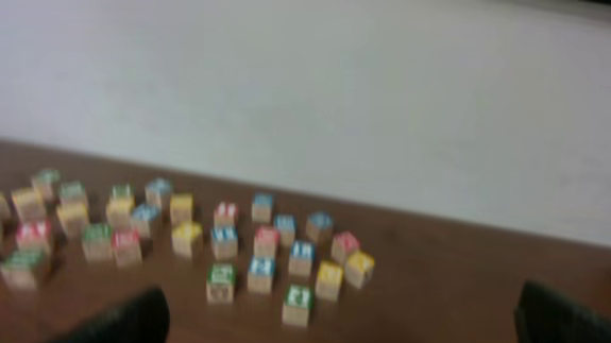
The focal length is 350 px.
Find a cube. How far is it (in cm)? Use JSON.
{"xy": [301, 260], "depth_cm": 46.2}
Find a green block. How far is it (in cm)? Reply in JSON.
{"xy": [299, 295], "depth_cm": 40.2}
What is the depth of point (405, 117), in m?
0.57
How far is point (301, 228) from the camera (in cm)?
56.1
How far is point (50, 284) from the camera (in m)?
0.40
